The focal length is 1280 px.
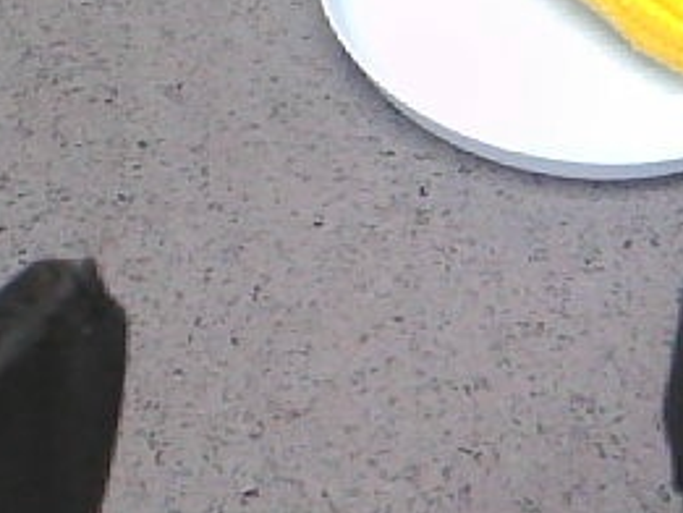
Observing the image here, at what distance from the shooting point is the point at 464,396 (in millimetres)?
345

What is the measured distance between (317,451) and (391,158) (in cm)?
9.5

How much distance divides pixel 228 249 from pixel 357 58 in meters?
0.069

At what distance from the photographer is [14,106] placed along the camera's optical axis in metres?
0.413

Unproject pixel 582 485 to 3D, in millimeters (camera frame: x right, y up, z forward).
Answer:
(60, -56, 330)

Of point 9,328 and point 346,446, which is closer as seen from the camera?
point 9,328

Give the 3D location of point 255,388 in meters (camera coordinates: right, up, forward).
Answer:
(-0.023, -0.034, 0.351)

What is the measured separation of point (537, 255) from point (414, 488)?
0.077m

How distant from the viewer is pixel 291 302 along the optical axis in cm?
36.5

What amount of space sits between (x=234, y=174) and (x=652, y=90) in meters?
0.132

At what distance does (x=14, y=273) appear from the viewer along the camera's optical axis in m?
0.377

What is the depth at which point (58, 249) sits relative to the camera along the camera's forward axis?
1.247ft

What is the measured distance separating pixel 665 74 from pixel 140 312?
17.6cm

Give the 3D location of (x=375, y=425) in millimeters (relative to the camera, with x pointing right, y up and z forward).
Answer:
(9, -43, 343)

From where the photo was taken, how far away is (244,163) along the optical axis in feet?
1.289

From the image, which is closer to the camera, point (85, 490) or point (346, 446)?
point (85, 490)

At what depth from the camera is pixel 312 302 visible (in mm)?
365

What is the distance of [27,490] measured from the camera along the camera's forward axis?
4.01 inches

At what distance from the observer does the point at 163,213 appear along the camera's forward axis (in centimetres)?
38.5

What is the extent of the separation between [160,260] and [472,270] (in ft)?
0.293
